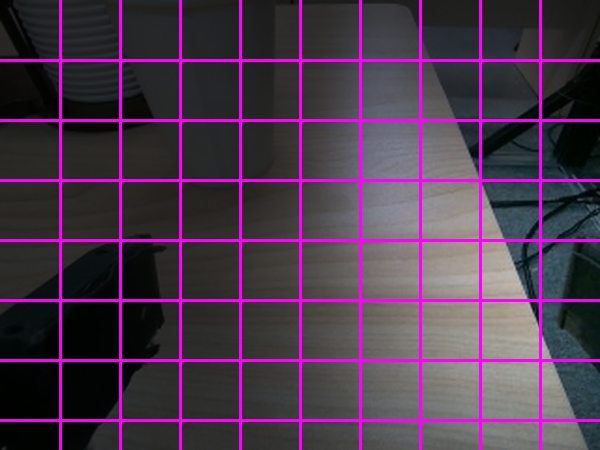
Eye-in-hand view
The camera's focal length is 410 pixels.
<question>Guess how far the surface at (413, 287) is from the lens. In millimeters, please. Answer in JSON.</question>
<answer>{"result_mm": 158}</answer>
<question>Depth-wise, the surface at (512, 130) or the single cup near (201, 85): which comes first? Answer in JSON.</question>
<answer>{"result": "single cup near (201, 85)"}</answer>
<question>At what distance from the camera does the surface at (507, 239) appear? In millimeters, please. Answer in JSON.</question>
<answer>{"result_mm": 1072}</answer>
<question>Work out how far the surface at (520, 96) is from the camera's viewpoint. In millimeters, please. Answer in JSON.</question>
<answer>{"result_mm": 1693}</answer>
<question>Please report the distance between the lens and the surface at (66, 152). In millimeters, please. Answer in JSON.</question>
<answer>{"result_mm": 246}</answer>
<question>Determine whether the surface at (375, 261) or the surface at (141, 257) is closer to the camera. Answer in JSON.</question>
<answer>{"result": "surface at (141, 257)"}</answer>
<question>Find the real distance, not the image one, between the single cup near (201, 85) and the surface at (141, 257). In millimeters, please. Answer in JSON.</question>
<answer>{"result_mm": 105}</answer>
